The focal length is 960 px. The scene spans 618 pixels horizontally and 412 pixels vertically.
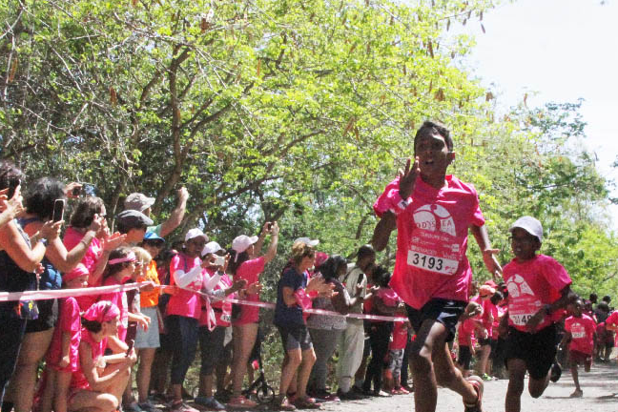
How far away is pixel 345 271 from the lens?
1449 centimetres

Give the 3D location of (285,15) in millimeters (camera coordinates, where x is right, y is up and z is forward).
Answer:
(-408, 3436, 17815)

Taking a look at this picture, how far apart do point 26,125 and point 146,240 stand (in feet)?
17.8

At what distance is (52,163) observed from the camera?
16583mm

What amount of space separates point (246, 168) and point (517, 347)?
1512cm

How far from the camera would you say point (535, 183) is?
39.6 metres

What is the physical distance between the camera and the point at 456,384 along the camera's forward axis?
238 inches

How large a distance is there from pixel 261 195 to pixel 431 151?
1941cm

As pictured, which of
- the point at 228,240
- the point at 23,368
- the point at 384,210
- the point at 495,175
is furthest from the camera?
the point at 495,175

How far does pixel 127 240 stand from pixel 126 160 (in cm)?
382

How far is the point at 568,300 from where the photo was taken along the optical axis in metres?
7.30

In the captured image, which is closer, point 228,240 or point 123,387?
point 123,387

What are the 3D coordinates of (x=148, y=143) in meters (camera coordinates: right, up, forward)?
(-3.49, 1.34, 21.46)

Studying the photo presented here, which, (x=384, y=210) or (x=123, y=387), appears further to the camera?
(x=123, y=387)

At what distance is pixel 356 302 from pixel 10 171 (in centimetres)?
772

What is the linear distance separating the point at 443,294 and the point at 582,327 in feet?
42.4

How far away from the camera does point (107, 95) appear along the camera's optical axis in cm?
1462

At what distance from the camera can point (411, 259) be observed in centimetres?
601

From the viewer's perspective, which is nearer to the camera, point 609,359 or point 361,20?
point 361,20

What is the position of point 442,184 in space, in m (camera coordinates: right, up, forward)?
(0.86, 0.14, 6.20)

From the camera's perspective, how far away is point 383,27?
2082 centimetres

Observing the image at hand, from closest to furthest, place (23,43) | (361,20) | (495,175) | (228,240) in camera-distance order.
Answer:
(23,43), (361,20), (228,240), (495,175)

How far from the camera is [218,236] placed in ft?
84.6
